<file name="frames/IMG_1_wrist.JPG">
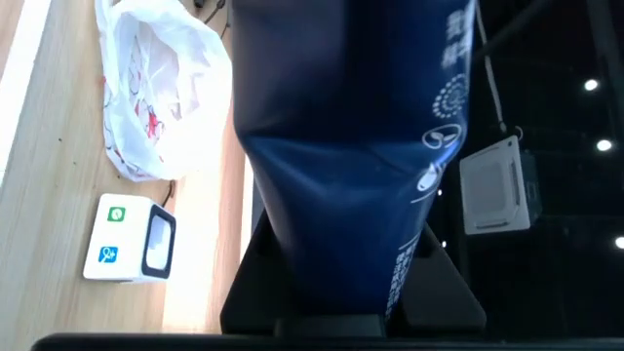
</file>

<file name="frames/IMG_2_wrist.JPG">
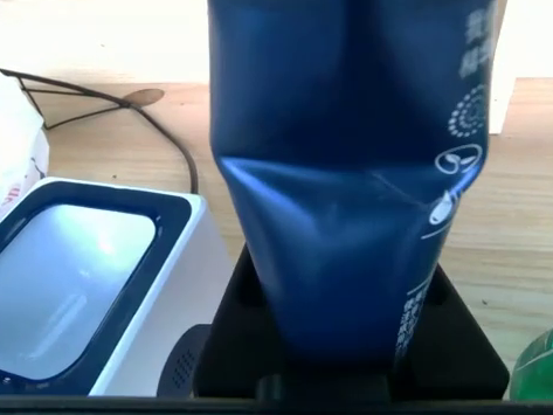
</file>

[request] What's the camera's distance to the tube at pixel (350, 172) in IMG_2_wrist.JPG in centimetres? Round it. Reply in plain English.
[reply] 5cm.
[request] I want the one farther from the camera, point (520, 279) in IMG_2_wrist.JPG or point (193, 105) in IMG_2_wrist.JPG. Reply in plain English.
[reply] Point (193, 105) in IMG_2_wrist.JPG, by depth.
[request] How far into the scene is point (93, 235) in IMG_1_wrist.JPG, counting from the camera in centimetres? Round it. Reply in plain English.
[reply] 33cm or so.
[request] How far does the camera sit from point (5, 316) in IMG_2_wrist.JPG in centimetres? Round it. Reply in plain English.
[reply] It's roughly 13cm from the lens.
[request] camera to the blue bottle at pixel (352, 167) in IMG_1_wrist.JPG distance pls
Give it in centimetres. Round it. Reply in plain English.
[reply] 5cm.
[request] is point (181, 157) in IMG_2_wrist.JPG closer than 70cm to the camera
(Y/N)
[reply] Y
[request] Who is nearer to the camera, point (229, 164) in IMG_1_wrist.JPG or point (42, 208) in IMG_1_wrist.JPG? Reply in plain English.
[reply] Point (42, 208) in IMG_1_wrist.JPG, it seems.
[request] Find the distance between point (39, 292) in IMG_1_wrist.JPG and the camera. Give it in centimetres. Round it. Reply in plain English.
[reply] Its depth is about 28cm.
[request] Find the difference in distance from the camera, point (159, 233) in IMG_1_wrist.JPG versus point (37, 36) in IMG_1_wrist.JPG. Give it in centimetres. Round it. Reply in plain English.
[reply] It's 13cm farther away.
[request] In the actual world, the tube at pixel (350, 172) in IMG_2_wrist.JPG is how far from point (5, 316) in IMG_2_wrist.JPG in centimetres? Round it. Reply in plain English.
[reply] About 13cm, straight-line.
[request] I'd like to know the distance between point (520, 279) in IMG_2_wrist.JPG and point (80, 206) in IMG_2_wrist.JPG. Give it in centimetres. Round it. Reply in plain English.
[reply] Around 21cm, point to point.
